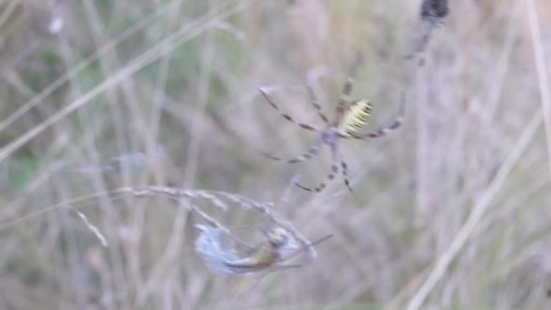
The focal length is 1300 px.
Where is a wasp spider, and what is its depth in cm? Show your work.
Location: (338, 127)
Opposite edges: (287, 161), (401, 94)
Apparent size = √((401 − 287)² + (161 − 94)²) = 132 px
Physical size ≈ 3.4 cm
Depth = focal length × physical size ÷ apparent size = 1300 × 3.4 ÷ 132 = 33.5 cm
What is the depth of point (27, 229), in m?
0.439
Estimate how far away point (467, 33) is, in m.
0.431
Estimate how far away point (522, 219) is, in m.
0.427
